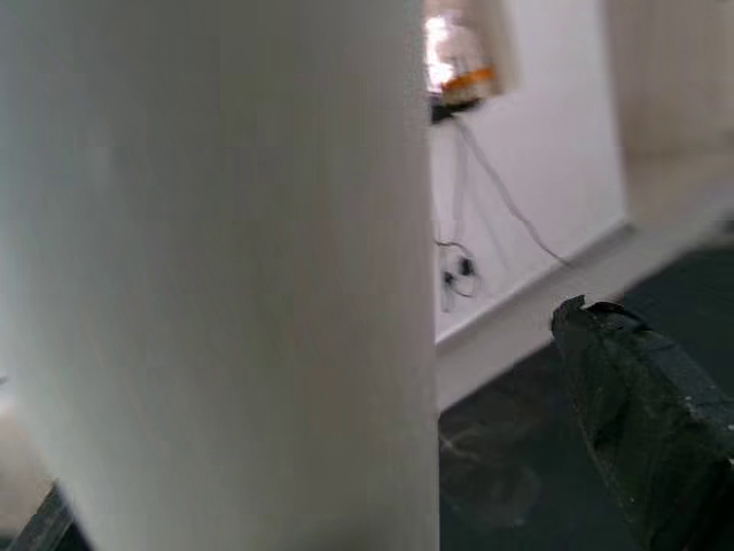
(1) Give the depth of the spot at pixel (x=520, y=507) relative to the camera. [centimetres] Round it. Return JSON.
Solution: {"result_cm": 33}
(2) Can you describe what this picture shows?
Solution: A large, smooth, pale grey object fills much of the view up close, with a dark gripper finger at the right and a blurry white wall with hanging cords behind.
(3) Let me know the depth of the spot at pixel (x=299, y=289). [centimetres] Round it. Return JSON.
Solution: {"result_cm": 5}
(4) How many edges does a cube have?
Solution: Twelve.
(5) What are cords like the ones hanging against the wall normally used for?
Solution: Carrying power or signals to devices.
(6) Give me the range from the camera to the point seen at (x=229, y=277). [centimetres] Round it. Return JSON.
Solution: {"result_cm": 5}
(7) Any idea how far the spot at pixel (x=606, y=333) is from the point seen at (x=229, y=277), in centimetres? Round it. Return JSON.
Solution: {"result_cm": 6}
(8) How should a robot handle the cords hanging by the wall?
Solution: Gently, without pulling or snagging them.
